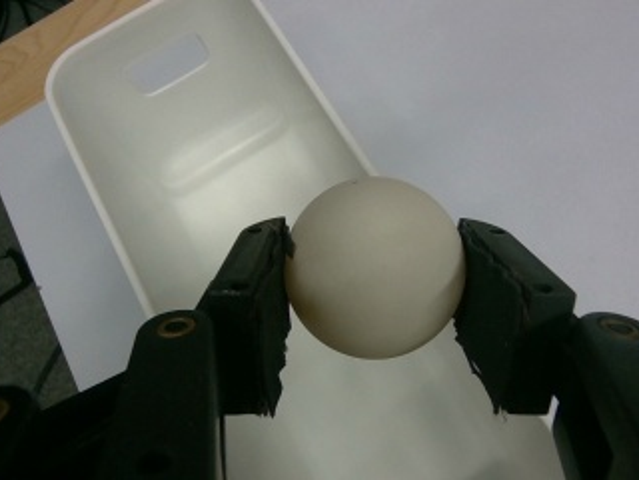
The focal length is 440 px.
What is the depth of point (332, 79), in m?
0.28
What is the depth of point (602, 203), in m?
0.23
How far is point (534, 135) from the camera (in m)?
0.25
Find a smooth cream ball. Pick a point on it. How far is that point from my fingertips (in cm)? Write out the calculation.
Where the fingertips would meet: at (368, 269), depth ≈ 11.4 cm
Smooth cream ball: at (374, 267), depth ≈ 8.7 cm
Forward = object depth - fingertip depth = 8.7 - 11.4 = -2.7 cm
Right of the fingertips ≈ -0.1 cm
Down from the fingertips ≈ -0.2 cm
Straight-line distance = sqrt(forward^2 + right^2 + down^2) = sqrt((-2.7)^2 + (-0.1)^2 + (-0.2)^2) = 2.7 cm
